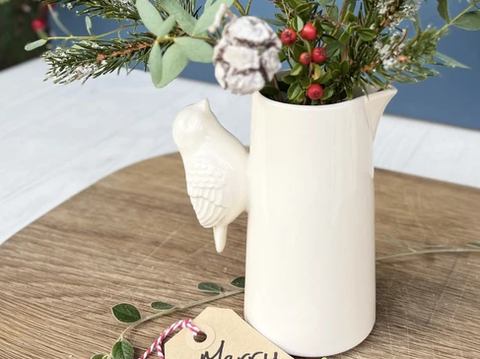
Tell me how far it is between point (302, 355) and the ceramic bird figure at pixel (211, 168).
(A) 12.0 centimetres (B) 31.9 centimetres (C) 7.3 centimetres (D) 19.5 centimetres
A

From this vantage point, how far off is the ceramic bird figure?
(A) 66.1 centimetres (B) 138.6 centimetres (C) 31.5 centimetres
A

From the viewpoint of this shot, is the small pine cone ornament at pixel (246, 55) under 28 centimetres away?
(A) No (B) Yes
A

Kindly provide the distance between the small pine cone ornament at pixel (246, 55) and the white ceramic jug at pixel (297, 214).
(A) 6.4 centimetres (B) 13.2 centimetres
B

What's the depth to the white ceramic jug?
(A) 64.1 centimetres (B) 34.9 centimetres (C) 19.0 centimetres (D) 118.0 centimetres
A

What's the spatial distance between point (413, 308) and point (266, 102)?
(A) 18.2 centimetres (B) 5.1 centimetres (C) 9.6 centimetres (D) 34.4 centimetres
A

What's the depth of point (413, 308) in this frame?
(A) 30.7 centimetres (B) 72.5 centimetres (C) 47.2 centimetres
B

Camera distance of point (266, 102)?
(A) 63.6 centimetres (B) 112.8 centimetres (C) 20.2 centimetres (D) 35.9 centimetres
A

